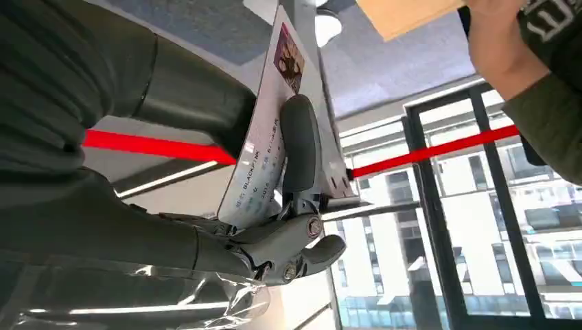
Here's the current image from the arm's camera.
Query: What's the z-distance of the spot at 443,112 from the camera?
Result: About 2.86 meters
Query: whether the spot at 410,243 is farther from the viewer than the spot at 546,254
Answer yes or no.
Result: Yes
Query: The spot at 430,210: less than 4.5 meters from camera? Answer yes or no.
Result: Yes
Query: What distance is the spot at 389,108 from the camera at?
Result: About 2.82 meters
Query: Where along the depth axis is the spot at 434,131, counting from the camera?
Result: About 2.93 meters
